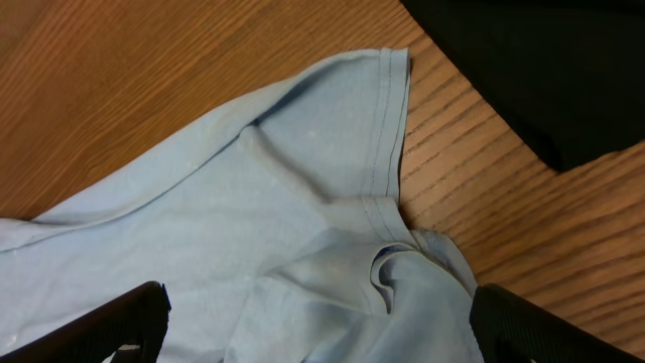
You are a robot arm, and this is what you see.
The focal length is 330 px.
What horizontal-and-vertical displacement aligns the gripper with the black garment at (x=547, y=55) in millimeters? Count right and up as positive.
114, 60
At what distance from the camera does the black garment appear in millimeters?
163
